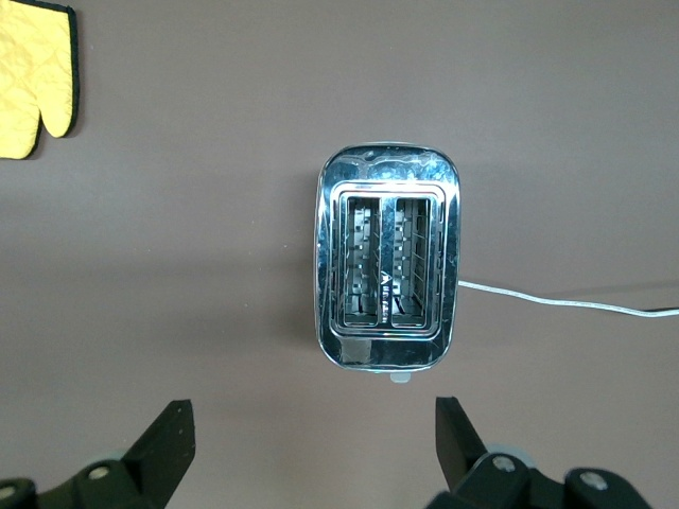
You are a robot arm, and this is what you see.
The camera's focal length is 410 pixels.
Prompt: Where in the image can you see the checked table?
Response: I can't see the checked table here.

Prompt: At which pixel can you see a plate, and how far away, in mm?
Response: I'd need a view that shows the plate, and this one doesn't.

